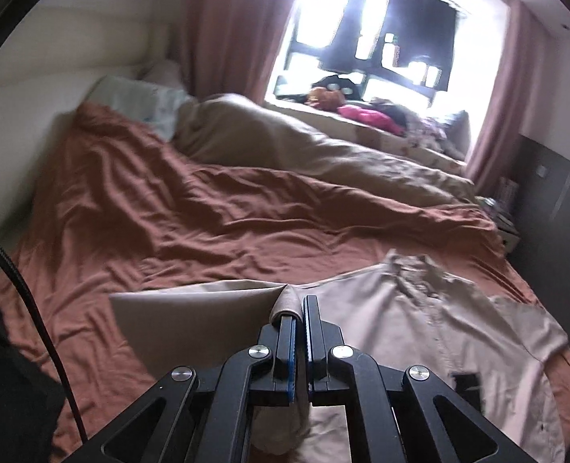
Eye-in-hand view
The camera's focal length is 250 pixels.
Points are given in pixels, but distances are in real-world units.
The spot at (187,133) lies at a distance from the spot at (472,87) of about 220 cm.
The depth gap between the spot at (160,236) and the farther spot at (187,133) is 29 cm.
The distance separating the spot at (186,39) and the spot at (94,192) is roughly 112 cm.
The depth of the spot at (186,39) is 100 cm.
The camera depth at the spot at (386,38) is 142 cm.
